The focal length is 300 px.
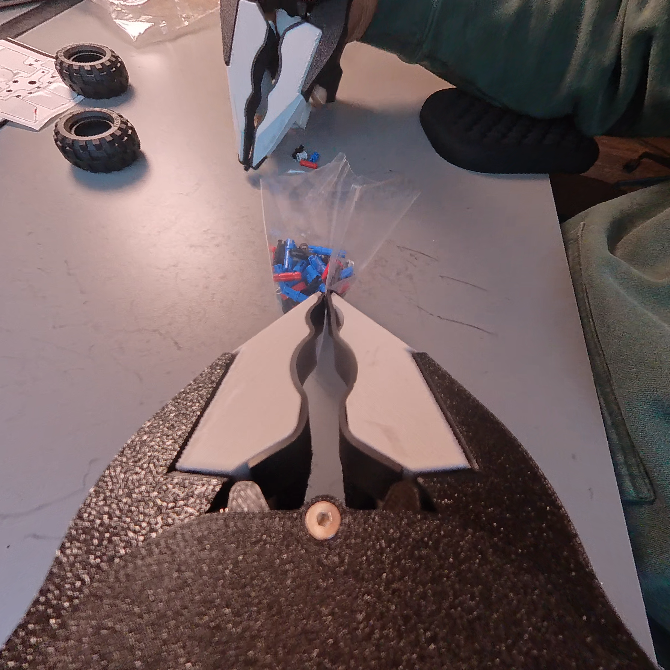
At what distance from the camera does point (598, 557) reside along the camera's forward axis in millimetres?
155

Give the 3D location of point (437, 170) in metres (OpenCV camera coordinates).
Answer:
(0.099, -0.158, 0.290)

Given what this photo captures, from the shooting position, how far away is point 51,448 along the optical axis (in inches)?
5.90

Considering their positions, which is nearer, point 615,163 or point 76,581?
point 76,581

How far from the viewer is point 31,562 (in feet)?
0.43

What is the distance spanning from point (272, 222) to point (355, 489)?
0.639 ft

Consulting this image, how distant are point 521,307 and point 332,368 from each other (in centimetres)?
15.0

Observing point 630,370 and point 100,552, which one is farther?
point 630,370

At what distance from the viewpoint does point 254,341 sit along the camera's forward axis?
102 millimetres

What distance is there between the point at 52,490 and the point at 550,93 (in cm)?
48.6

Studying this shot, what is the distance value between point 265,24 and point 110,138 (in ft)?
0.46

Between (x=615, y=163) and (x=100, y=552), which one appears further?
(x=615, y=163)

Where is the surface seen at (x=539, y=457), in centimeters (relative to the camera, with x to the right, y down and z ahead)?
(11.7, 7.0, 17.5)

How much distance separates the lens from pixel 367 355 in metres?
0.10

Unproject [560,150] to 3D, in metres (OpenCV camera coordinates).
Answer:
(0.223, -0.183, 0.297)

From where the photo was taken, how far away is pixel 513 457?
6.8 centimetres

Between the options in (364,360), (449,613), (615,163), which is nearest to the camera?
(449,613)

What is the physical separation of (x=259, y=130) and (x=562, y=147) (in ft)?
0.96

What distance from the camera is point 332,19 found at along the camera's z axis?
0.20m

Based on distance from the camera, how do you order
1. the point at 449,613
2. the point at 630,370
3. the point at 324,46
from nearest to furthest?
the point at 449,613, the point at 630,370, the point at 324,46

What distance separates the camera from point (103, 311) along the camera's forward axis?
0.19m

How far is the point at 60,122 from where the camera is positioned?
22.3 cm

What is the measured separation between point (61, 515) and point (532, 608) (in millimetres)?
185
